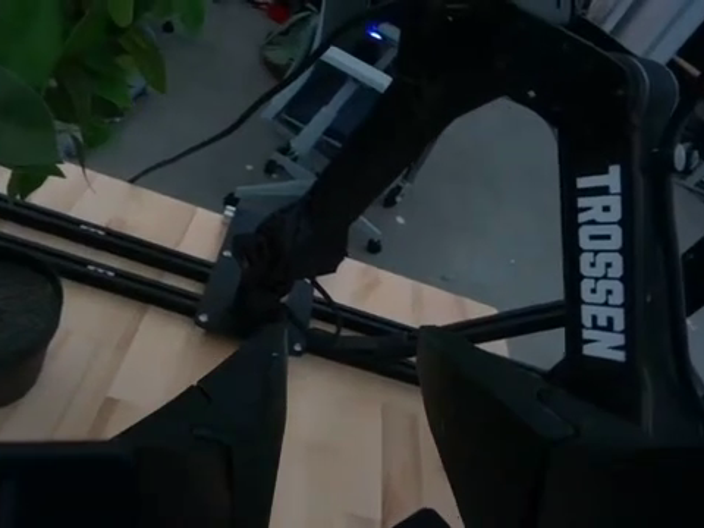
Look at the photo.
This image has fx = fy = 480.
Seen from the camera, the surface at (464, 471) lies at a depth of 8.5 cm.
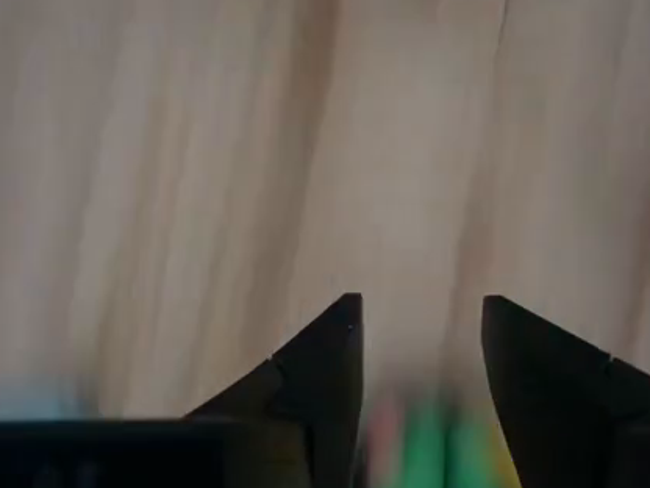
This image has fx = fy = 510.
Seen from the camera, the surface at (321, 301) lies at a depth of 35.0 cm.
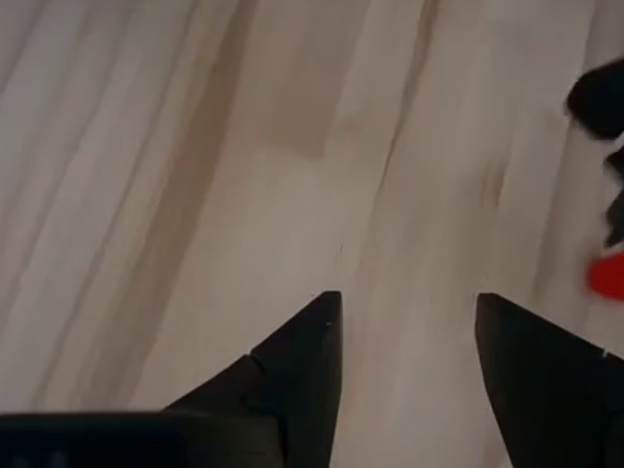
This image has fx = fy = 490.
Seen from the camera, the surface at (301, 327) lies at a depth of 8.6 cm.
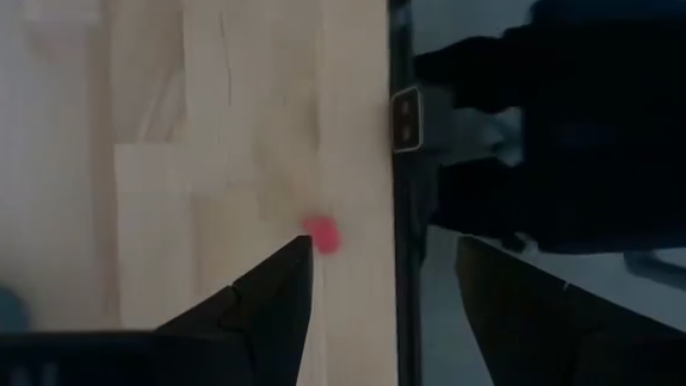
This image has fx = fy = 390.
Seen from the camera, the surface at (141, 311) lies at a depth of 26.5 cm.
